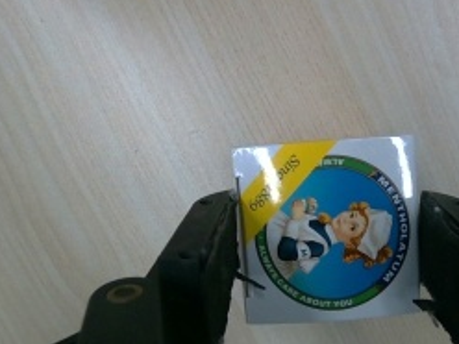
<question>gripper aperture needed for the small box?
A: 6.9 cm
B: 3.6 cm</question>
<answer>B</answer>
